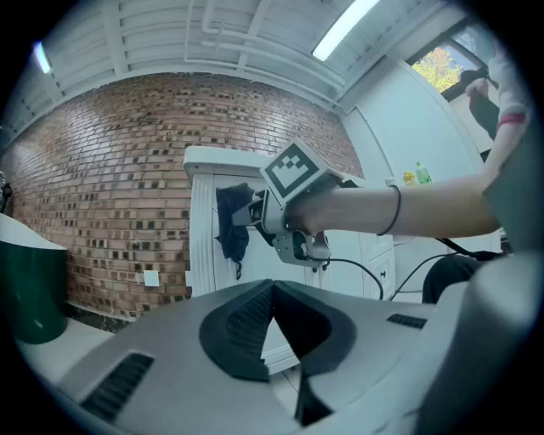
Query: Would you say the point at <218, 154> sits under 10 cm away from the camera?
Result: Nope.
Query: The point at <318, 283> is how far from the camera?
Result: 38.0 cm.
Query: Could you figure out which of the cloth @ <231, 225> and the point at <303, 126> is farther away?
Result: The point at <303, 126>.
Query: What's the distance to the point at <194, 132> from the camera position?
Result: 87.7 cm.
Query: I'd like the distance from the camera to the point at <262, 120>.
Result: 118.6 cm.
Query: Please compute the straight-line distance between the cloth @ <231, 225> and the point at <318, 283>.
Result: 33.9 cm.
